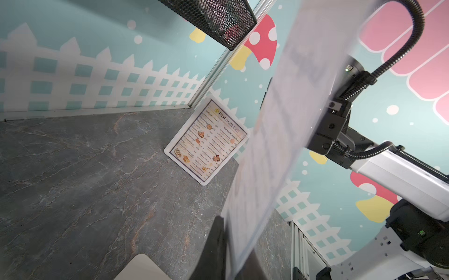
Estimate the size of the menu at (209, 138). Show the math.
Actual size ≈ 19.5 cm
Opposite edges: (185, 166), (229, 116)
Size in pixels = √((229 - 185)² + (166 - 116)²) = 67 px
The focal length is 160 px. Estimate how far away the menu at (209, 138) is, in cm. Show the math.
Distance from the camera = focal length · actual size / size in pixels = 160 · 19.5 / 67 = 46.6 cm
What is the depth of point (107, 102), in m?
0.455
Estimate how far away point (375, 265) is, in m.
0.334
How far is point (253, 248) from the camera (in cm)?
6.1
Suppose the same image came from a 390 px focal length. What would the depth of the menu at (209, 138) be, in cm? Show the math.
Distance from the camera = focal length · actual size / size in pixels = 390 · 19.5 / 67 = 113.5 cm
